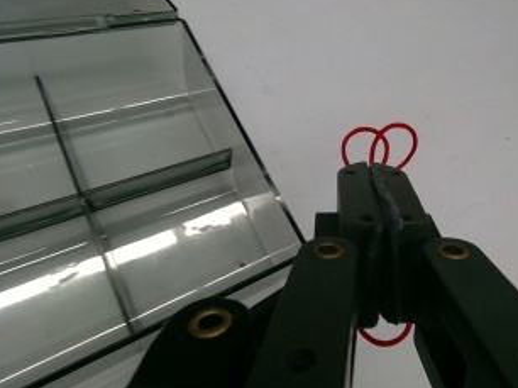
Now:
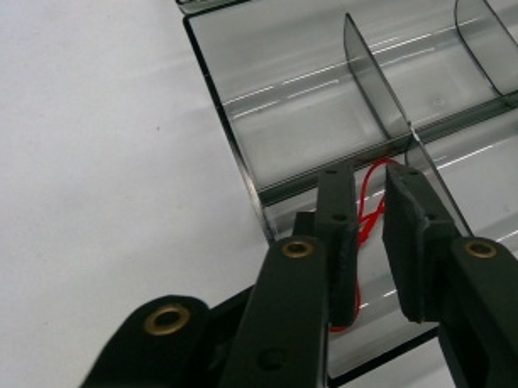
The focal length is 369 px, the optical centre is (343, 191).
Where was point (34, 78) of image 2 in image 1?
out of view
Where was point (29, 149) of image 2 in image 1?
out of view
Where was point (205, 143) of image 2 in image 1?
out of view
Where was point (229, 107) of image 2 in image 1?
out of view
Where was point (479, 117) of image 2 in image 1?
[36, 226]
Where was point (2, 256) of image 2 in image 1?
out of view
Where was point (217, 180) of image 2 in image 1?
out of view
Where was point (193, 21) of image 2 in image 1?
out of view
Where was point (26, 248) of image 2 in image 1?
out of view
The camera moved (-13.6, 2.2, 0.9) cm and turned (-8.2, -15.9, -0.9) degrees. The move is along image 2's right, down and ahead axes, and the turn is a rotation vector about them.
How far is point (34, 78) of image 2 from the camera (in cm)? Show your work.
In image 1: out of view, so can't triangulate
Depth by eye ~ 16.1 cm
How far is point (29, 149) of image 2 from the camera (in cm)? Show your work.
In image 1: out of view, so can't triangulate
Depth by eye ~ 15.0 cm
